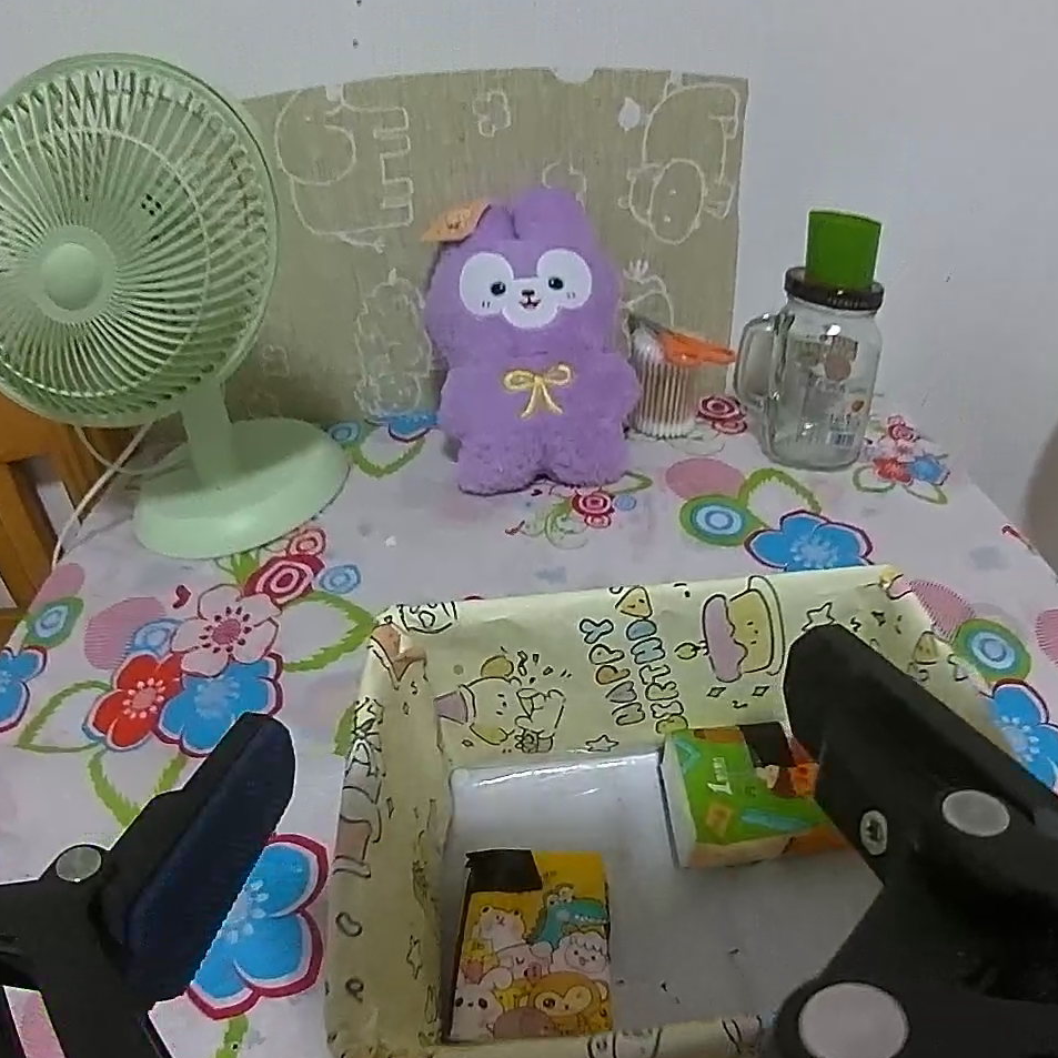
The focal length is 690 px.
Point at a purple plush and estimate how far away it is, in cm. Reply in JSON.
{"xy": [520, 302], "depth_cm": 43.6}
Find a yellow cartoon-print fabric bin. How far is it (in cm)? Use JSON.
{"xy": [594, 673], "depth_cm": 24.2}
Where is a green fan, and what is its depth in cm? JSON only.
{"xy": [107, 218], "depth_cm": 24.4}
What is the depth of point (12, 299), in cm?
24.8
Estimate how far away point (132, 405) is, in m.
0.327
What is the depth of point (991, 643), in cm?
33.5
